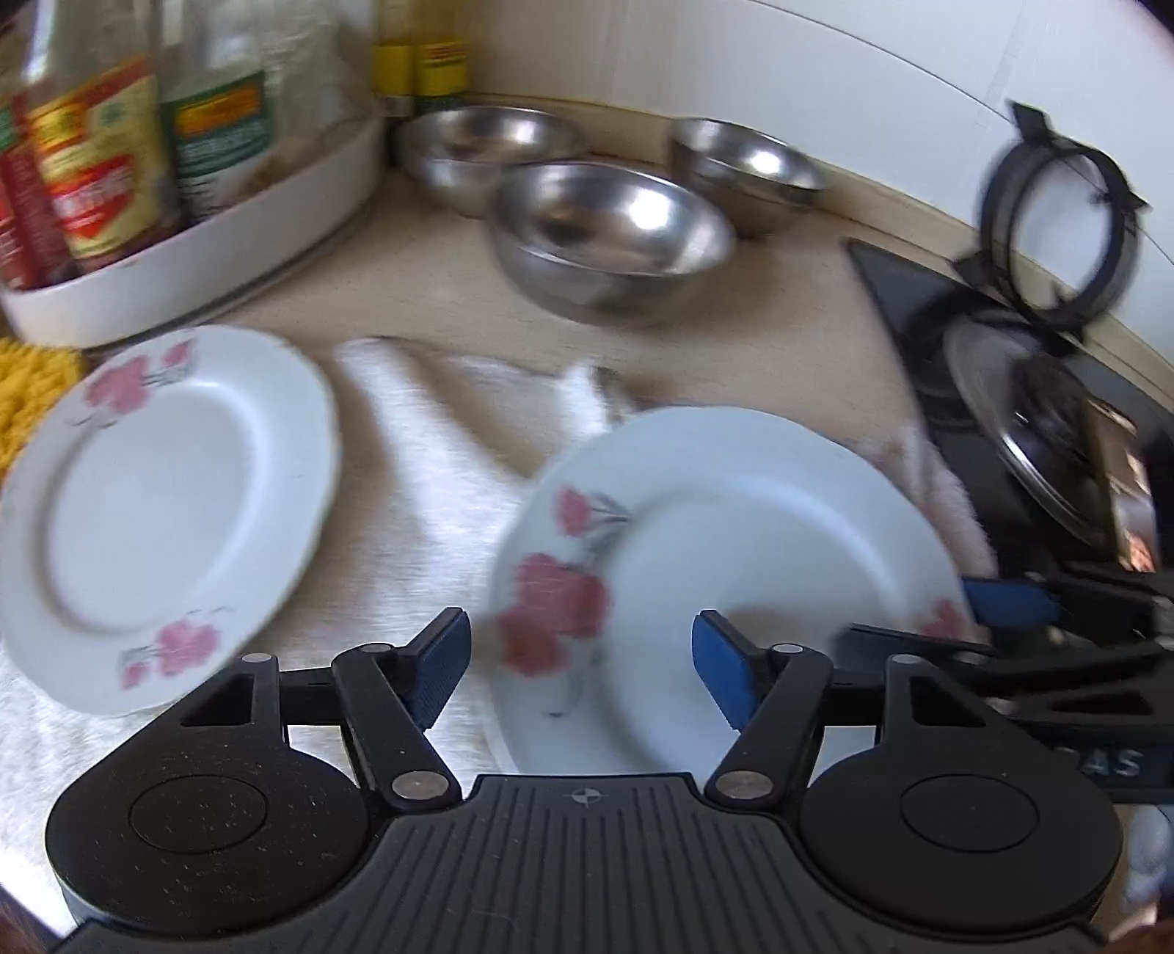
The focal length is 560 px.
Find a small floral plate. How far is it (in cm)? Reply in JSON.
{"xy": [687, 511], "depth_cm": 19.7}
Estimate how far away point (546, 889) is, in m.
0.044
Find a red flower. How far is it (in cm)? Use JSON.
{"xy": [572, 514], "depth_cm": 18.2}
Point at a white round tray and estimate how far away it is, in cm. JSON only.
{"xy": [230, 253], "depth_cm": 20.7}
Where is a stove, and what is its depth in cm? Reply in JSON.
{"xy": [919, 303], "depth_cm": 34.4}
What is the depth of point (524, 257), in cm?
20.9
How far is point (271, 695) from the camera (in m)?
0.078
